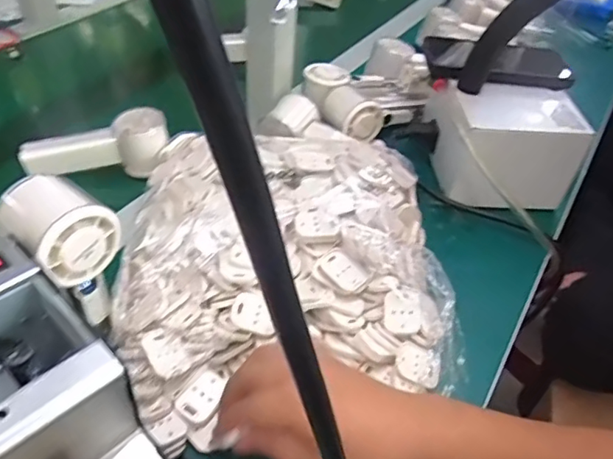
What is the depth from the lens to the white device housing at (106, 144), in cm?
58.9
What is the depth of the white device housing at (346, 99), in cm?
67.1
